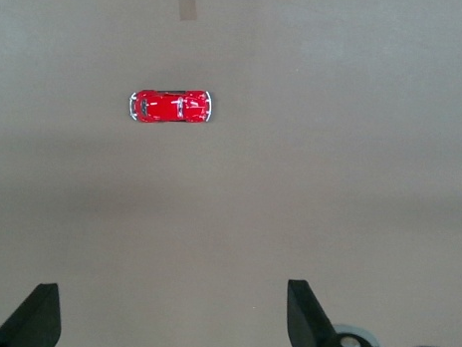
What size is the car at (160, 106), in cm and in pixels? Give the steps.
Physical span ≈ 11.7 cm
Opposite edges: (129, 106), (211, 106)
Span in the image = 211 - 129 = 82 px
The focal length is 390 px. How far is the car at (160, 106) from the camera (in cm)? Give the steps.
Depth = focal length · physical span / span in the image = 390 · 11.7 / 82 = 55.6 cm
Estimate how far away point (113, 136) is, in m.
0.58
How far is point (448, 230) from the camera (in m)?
0.59
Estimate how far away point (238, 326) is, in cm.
63.3
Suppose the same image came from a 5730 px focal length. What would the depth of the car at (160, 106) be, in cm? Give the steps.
Depth = focal length · physical span / span in the image = 5730 · 11.7 / 82 = 817.6 cm
